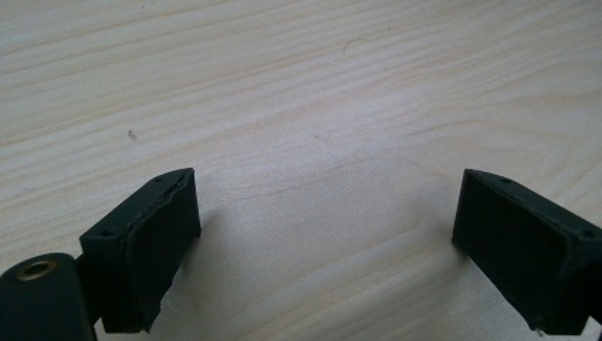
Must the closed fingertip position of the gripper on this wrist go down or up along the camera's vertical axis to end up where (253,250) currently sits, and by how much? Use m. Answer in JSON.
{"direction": "down", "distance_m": 0.018}

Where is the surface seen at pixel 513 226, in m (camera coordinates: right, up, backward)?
(0.048, -0.013, -0.069)

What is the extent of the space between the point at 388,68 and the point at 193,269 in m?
0.110

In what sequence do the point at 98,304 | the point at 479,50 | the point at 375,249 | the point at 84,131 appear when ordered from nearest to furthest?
the point at 98,304
the point at 375,249
the point at 84,131
the point at 479,50

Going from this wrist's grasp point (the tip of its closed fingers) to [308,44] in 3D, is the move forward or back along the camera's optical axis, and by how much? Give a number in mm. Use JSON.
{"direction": "forward", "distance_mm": 27}

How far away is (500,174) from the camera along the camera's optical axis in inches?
4.32

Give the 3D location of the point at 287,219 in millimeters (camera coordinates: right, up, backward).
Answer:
(-4, -16, -102)

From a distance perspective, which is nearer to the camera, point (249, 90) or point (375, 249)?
point (375, 249)

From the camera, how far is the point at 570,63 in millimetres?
136

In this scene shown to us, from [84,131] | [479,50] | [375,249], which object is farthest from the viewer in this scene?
[479,50]

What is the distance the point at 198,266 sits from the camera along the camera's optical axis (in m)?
0.095

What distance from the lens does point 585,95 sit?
0.127m

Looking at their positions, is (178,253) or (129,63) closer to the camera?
(178,253)

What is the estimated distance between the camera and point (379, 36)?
5.64 inches

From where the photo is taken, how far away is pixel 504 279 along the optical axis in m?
0.072

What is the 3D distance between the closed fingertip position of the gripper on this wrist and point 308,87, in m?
0.045

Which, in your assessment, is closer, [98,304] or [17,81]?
[98,304]

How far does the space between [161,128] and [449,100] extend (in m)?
0.116

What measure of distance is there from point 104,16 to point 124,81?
0.158ft

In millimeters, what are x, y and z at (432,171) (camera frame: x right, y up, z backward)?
(47, 0, -110)

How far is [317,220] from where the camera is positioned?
102 mm

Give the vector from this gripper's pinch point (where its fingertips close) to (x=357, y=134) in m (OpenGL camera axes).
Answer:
(0.012, 0.021, -0.004)

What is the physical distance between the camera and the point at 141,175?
110 mm

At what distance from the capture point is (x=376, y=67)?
13.4 cm

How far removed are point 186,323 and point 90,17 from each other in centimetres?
15.1

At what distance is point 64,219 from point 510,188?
133mm

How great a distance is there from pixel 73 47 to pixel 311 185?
12.9cm
